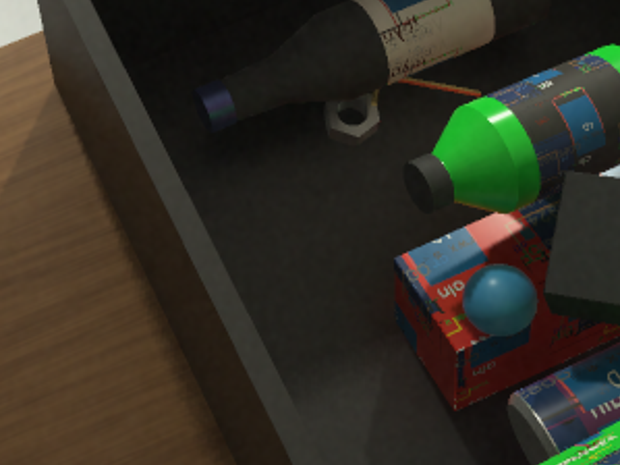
### Find the distance between the spot at pixel column 44, row 268 and the bottle near column 542, row 133. I need it in cm. Digits only.
32.9

### So how much further back is the nut near column 349, row 131 than the ball near column 500, row 299, then? I need it in cm. Digits only.
14.3

### If I'm looking through this camera, how far away is the spot at pixel column 291, row 302? I need it in cm. Digits only.
90.6

### camera to the spot at pixel column 177, row 326 distance pls
I need it in cm. Digits only.
86.2

### Under 50 cm from the camera, the bottle near column 542, row 133? (yes/no)
No

### distance the spot at pixel column 469, row 393 and the spot at pixel column 326, row 366
I need it in cm. Digits only.
9.0

### How far away from the viewer does the spot at pixel column 469, row 393 sit? I need it in cm. Digits only.
86.0

